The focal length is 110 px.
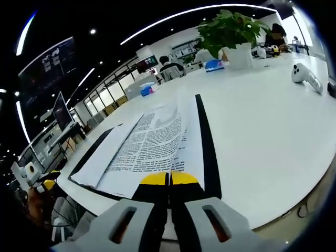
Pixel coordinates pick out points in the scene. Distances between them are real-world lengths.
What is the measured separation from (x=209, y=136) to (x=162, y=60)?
251.9cm

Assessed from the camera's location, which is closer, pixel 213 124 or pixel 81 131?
pixel 213 124

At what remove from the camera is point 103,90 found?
16.276ft

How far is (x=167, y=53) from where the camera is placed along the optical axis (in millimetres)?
4339

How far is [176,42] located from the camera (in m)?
4.055

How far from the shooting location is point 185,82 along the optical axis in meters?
0.632

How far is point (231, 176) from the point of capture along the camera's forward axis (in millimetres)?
89

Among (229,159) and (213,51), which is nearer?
(229,159)

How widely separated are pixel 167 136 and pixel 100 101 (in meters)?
6.264

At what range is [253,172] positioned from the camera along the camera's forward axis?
3.08 inches

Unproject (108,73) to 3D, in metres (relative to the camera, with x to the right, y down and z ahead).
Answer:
(-3.208, -2.699, 4.809)

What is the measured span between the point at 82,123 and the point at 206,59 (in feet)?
21.026

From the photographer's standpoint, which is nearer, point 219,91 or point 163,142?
point 163,142

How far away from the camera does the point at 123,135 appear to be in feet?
1.005

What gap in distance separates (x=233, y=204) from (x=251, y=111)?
0.504ft

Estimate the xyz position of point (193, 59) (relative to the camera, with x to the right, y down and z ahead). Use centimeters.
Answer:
(75.7, -197.6, 289.3)

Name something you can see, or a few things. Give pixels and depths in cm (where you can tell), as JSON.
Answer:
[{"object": "white table", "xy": [262, 121], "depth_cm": 12.1}, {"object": "bound document", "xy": [152, 144], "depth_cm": 19.1}, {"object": "potted plant", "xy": [228, 34]}, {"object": "white controller", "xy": [306, 77]}, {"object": "black mat", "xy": [206, 152], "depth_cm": 13.5}]

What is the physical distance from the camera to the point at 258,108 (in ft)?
0.484
